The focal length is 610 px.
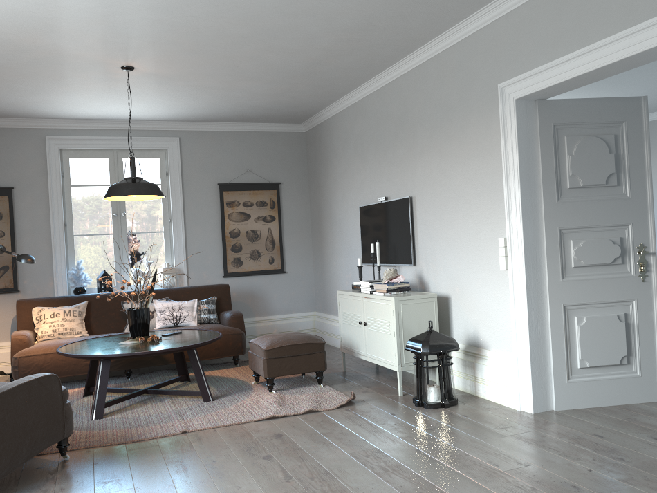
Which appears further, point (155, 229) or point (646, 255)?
point (155, 229)

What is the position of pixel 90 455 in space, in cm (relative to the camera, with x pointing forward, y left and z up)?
(369, 143, -126)

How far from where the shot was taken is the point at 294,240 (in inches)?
305

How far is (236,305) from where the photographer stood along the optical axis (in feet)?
24.5

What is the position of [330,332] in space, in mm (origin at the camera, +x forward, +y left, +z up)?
(7268, -29, -1025)

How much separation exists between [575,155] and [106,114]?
4841 mm

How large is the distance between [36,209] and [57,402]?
12.5 feet

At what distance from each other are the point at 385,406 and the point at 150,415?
67.9 inches

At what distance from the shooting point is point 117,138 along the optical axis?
274 inches

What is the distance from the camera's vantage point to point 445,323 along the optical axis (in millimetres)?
4985

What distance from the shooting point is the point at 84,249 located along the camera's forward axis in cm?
689

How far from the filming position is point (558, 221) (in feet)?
13.4

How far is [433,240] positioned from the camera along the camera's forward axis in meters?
5.09

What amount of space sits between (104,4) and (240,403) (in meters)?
2.93

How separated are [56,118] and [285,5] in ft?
12.6

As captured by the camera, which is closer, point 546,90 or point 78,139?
point 546,90

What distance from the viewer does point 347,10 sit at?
13.4 ft

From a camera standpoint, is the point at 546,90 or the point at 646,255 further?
the point at 646,255

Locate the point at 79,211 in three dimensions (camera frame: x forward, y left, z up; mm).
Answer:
(6875, 2791, 388)

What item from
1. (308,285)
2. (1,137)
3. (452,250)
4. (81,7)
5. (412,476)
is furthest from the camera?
(308,285)

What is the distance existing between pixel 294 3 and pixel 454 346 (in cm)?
255

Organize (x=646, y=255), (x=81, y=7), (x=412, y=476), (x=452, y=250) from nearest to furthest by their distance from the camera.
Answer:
(x=412, y=476), (x=81, y=7), (x=646, y=255), (x=452, y=250)

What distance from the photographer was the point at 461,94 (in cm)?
461
